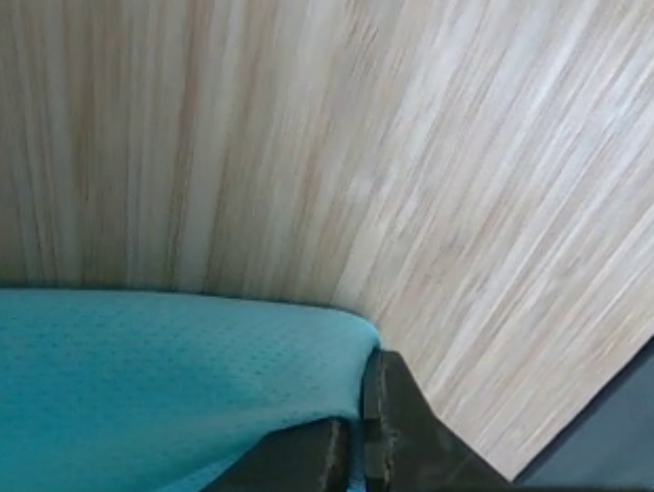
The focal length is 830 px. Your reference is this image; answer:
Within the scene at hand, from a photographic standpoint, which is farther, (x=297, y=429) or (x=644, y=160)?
(x=644, y=160)

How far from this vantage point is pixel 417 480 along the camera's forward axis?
8.3 cm

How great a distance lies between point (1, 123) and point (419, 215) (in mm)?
62

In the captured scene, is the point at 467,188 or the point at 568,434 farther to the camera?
the point at 568,434

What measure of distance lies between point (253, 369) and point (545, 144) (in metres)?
0.054

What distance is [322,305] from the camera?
13.7cm

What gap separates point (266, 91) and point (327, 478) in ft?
0.139

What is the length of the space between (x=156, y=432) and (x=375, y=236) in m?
0.042

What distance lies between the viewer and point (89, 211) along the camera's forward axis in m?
0.099

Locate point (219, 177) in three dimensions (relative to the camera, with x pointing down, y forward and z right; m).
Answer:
(-0.008, 0.102, -0.013)

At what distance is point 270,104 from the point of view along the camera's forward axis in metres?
0.094

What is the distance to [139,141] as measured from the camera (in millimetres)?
92

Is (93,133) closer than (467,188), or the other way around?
(93,133)

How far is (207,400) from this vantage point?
0.393 ft

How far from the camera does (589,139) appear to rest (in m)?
0.123

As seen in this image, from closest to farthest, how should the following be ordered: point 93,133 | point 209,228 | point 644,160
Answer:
point 93,133, point 209,228, point 644,160

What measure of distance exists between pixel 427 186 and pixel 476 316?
0.173 feet

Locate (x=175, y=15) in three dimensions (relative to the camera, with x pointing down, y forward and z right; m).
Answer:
(-0.022, 0.080, -0.014)

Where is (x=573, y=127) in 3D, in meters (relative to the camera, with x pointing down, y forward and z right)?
(-0.017, 0.119, 0.036)

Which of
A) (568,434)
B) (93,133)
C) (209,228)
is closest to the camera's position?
(93,133)

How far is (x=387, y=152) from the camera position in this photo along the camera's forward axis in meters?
0.109

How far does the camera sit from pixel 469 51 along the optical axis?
98 millimetres

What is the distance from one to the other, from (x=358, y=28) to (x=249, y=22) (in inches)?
0.49
